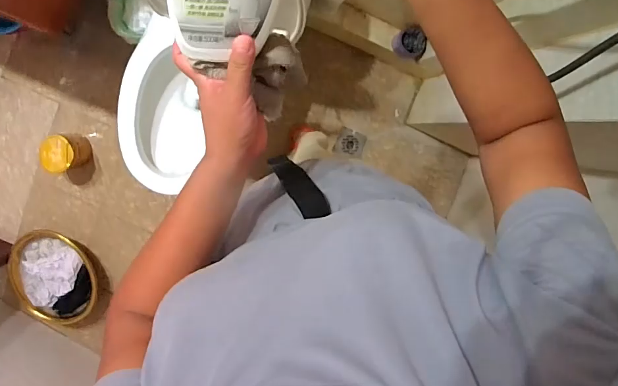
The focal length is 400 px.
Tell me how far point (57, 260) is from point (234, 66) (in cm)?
128.9

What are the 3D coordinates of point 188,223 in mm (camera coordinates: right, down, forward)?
(-112, 30, 365)

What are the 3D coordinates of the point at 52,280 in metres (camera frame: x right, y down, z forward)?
(-0.930, 0.365, 1.263)

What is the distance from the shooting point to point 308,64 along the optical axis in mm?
1314

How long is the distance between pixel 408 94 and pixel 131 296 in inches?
49.75

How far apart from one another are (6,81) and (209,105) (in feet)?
4.551

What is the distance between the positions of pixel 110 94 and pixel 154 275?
119.6 centimetres

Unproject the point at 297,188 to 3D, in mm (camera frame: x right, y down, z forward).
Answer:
(-12, -5, 440)

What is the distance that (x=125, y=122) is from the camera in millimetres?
946

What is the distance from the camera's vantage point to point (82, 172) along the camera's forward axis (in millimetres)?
1342

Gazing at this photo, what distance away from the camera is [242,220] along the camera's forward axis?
448mm

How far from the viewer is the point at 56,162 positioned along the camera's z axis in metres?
1.105

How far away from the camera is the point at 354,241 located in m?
0.283

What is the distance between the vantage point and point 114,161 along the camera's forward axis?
131.9 cm

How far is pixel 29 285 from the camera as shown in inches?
48.68

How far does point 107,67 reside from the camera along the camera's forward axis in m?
1.296
